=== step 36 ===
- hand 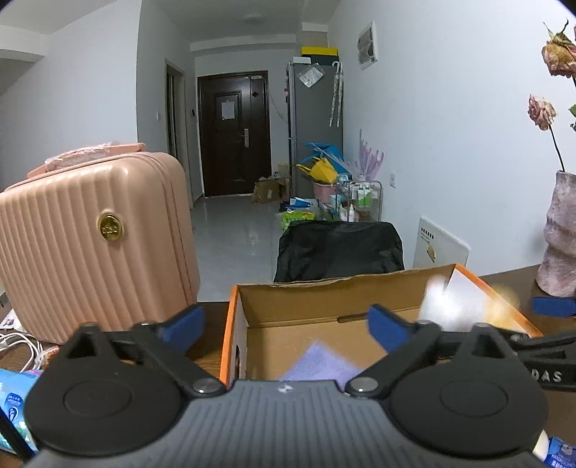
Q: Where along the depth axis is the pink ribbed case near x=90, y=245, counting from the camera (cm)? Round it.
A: 22 cm
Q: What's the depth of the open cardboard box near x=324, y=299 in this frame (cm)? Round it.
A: 35 cm
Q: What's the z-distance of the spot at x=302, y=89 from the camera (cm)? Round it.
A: 247 cm
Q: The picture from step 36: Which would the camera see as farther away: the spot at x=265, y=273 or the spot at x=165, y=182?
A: the spot at x=265, y=273
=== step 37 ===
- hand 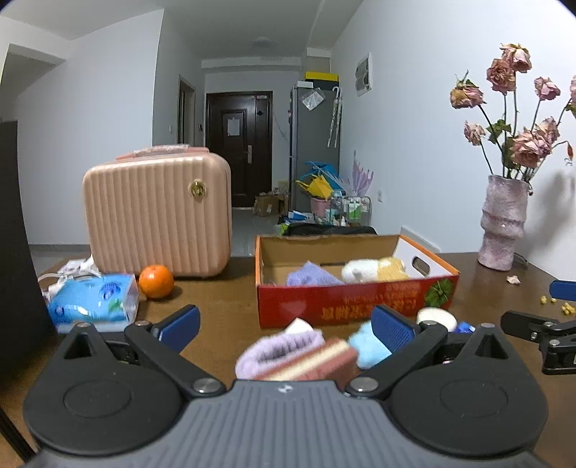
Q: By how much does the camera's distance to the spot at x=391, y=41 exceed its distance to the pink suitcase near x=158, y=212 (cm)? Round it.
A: 94 cm
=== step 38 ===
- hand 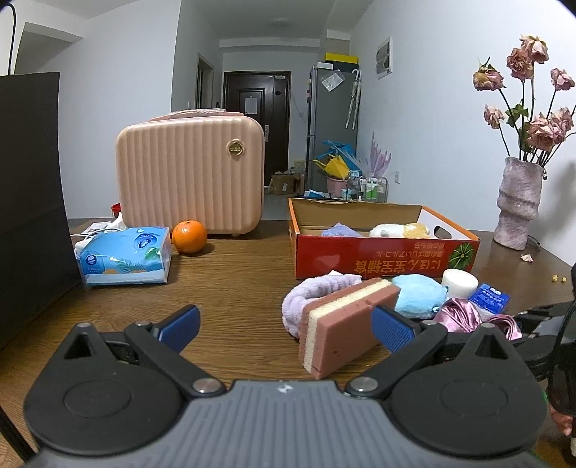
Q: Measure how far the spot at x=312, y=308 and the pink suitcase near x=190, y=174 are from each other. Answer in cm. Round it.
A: 38 cm
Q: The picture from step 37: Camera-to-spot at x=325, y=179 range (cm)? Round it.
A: 270 cm
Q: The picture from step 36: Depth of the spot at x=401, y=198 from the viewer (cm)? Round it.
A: 155 cm
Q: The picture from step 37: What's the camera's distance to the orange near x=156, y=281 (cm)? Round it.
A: 42 cm
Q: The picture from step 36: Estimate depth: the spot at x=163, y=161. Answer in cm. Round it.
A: 27 cm
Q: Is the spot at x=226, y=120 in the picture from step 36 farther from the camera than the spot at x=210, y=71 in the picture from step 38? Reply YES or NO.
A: YES
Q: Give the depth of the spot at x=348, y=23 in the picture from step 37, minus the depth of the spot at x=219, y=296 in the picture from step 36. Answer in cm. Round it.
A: 40 cm
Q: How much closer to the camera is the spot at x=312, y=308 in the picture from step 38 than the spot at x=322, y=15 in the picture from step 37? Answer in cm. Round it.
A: 191 cm
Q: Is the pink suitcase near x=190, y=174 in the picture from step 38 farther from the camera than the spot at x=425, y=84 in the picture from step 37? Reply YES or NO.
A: NO
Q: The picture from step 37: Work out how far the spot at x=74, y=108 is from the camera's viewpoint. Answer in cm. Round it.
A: 205 cm
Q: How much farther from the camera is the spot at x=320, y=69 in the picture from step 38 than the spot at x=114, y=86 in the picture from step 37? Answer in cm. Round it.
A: 53 cm
